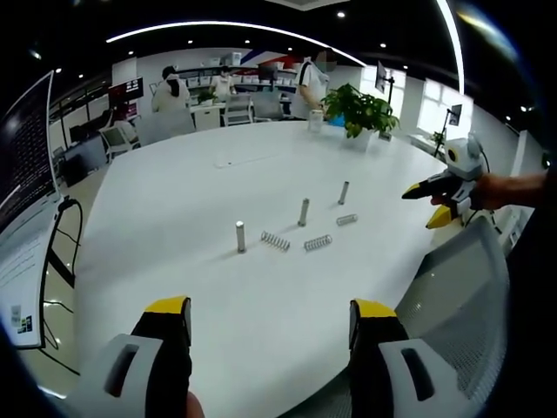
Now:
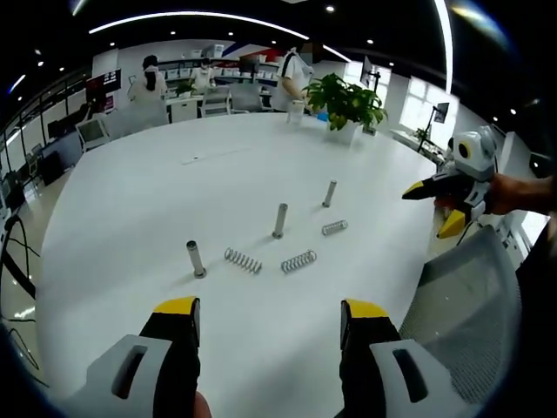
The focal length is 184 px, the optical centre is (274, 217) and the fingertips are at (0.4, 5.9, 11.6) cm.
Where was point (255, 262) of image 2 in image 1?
[284, 242]
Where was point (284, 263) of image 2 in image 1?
[306, 243]
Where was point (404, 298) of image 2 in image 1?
[405, 284]
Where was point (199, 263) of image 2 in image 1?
[243, 241]
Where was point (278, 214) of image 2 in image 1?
[302, 207]
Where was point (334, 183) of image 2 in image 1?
[347, 183]
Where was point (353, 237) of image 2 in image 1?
[363, 228]
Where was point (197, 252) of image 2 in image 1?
[243, 232]
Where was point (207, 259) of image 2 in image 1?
[248, 238]
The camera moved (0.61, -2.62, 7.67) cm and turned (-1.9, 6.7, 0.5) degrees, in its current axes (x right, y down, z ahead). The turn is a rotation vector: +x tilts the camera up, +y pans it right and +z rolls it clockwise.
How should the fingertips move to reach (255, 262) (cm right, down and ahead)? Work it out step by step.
In image 1: (284, 242)
Lens distortion: small
Corrected for the turn = (284, 242) rotated by (1.9, -6.7, -0.5) degrees = (263, 236)
Disparity in y = 236 - 262 = -26 px
Pixels from centre = 236 - 217 = 19 px
Depth = (focal length * move down - pixels from centre * move ahead) / disparity = (184 * (-2.62) - 19 * 7.67) / (-26) = (-482.08 - 145.73) / (-26) = -627.81 / (-26) = 24.1 cm
Right of the camera ~ -2.6 cm
Down from the camera ~ 6.1 cm
Offset = (right, down, depth) - fingertips = (-2.6, 6.1, 24.1) - (0.4, 5.9, 11.6) = (-3.0, 0.2, 12.5) cm
Would the fingertips close on that exact spot? no
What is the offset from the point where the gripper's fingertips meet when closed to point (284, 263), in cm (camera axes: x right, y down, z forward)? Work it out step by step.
In image 1: (306, 243)
Lens distortion: small
Corrected for the turn = (306, 243) rotated by (1.9, -6.7, -0.5) degrees = (284, 236)
Disparity in y = 236 - 263 = -27 px
Pixels from centre = 236 - 217 = 19 px
Depth = (focal length * move down - pixels from centre * move ahead) / disparity = (184 * (-2.62) - 19 * 7.67) / (-27) = (-482.08 - 145.73) / (-27) = -627.81 / (-27) = 23.3 cm
Right of the camera ~ 1.3 cm
Down from the camera ~ 6.0 cm
Offset = (right, down, depth) - fingertips = (1.3, 6.0, 23.3) - (0.4, 5.9, 11.6) = (0.9, 0.1, 11.7) cm
Would the fingertips close on that exact spot? no
